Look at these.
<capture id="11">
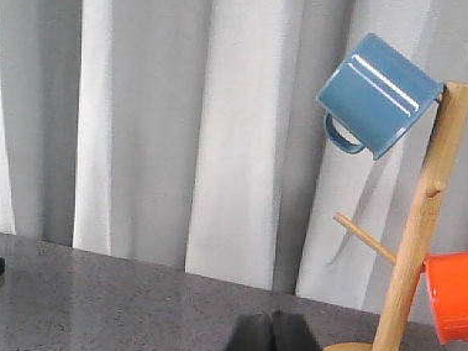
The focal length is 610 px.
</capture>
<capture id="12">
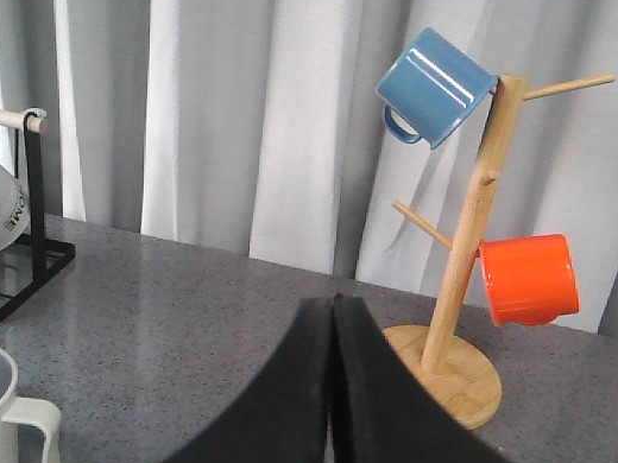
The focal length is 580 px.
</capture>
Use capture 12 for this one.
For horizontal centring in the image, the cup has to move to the left.
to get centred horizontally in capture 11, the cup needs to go left.
